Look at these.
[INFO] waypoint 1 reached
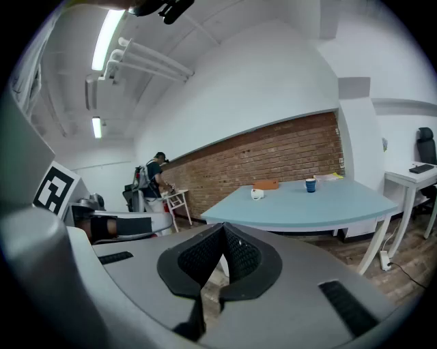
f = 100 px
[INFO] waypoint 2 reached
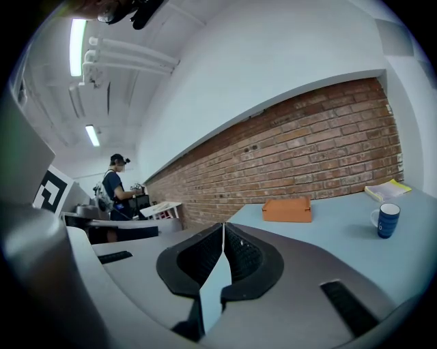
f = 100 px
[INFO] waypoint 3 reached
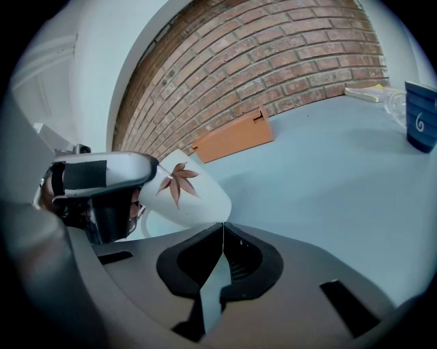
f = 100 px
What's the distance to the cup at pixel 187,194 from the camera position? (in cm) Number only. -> 10.6
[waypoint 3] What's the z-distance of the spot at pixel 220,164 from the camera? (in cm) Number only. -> 28.6
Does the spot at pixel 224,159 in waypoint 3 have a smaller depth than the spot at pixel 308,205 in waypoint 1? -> Yes.
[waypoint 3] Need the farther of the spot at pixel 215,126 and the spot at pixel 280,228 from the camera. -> spot at pixel 215,126
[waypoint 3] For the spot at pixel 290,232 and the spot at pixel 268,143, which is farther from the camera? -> spot at pixel 268,143
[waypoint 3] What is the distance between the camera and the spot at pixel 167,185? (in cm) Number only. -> 8.5
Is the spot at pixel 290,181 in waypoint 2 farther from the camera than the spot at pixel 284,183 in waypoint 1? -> No.
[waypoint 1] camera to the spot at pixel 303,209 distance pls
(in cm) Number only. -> 45.8
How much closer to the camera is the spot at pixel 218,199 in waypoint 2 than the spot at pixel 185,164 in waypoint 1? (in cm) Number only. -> 94.2
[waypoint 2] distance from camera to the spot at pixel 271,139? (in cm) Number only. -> 64.8
